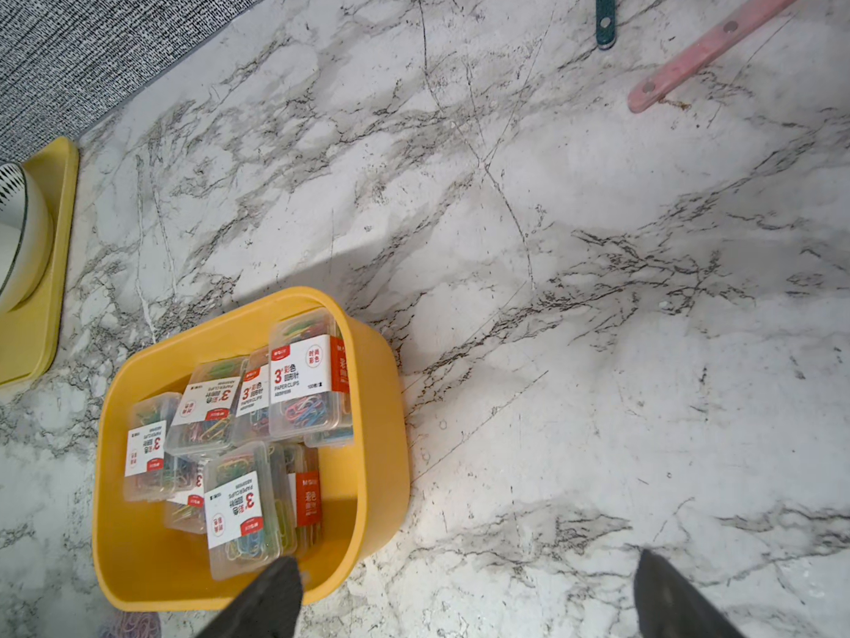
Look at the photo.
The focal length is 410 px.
What's the left-right separation from the fingertips to the white label @ (233, 509)? Answer in mm. 150 millimetres left
I need to center on the orange box @ (151, 566). Shift left or right? left
How far away along the pointing direction is the white label @ (233, 509) from the gripper fingertips? Answer in mm. 126 millimetres
what's the forward distance to the orange box @ (151, 566) from the fingertips along the gripper's pointing direction
Answer in mm. 141 millimetres
